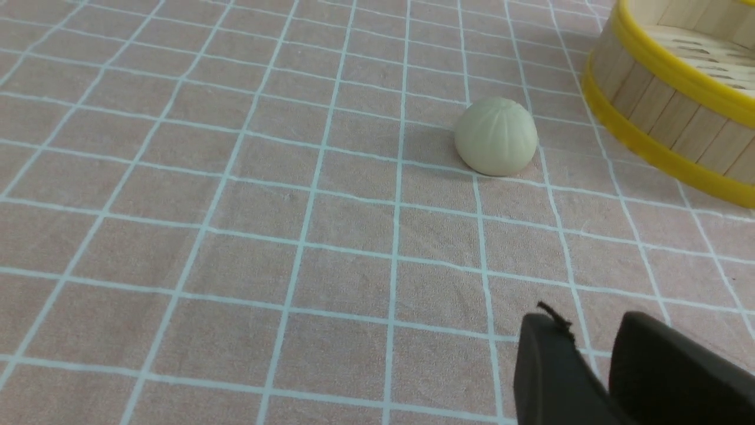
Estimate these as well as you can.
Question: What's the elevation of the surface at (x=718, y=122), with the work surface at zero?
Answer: 1.9 inches

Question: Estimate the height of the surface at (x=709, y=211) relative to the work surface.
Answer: 0.0 inches

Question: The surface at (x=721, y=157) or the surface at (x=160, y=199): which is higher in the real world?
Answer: the surface at (x=721, y=157)

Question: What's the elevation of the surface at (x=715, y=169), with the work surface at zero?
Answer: 0.7 inches

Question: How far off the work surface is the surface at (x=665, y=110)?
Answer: 1.5 inches

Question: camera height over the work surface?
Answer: 8.0 inches

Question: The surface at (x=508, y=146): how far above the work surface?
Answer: 0.9 inches

